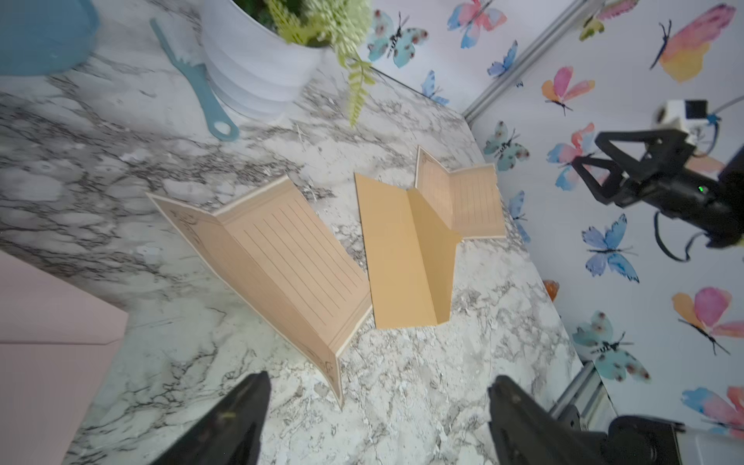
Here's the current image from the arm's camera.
Q1. What is the lateral distance, with direction, from the gripper tips to the pink envelope? Reply in plain English.
A1. Seen from the wrist camera, the pink envelope is offset from the fingertips by 20.0 cm left.

Q2. Say whether the white pot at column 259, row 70 is less than 58 cm from the pincer tips. (yes/no)
A2. Yes.

Q3. What forward distance along the approach axis separates the fingertips from the pink envelope? Reply in plain English.
A3. The remaining forward travel before the fingers are even with the pink envelope is 6.2 cm.

